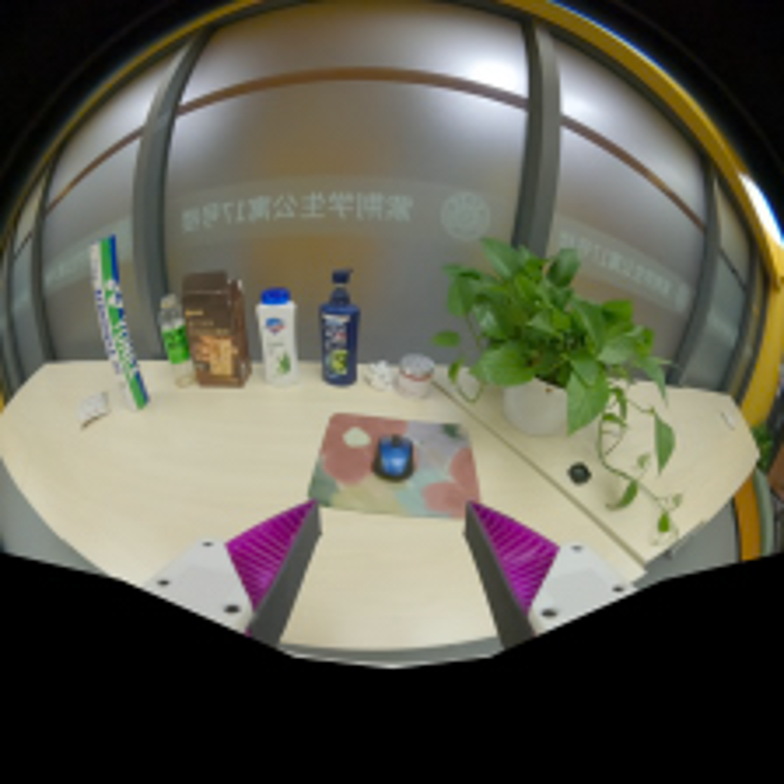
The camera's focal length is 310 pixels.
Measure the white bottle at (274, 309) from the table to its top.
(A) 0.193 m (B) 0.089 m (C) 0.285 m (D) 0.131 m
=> (A)
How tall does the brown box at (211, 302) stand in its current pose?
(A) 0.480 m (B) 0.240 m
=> (B)
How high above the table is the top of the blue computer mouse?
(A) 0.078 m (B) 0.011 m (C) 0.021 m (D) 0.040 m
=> (D)
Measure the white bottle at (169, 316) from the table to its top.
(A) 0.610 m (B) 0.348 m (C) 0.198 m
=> (C)
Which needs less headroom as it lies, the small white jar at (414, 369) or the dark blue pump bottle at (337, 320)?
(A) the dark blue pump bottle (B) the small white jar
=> (B)
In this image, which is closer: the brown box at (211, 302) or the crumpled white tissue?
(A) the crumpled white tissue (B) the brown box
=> (B)
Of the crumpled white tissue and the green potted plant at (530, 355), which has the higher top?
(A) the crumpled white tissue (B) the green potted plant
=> (B)
